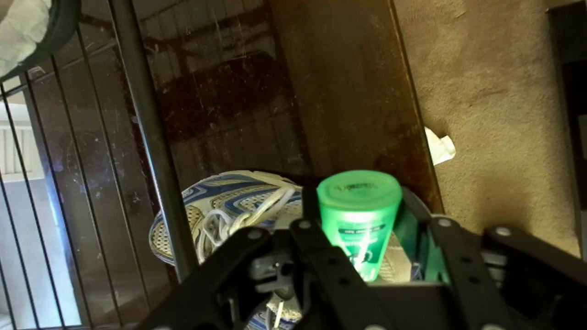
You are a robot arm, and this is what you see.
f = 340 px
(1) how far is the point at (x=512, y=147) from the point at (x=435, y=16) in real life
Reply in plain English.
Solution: Approximately 45 centimeters.
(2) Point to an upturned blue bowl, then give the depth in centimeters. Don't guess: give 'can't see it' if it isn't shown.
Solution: can't see it
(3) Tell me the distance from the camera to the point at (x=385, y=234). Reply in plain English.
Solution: The depth is 16 centimeters.
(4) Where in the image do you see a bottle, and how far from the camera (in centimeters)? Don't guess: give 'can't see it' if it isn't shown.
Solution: (x=360, y=201), 15 centimeters
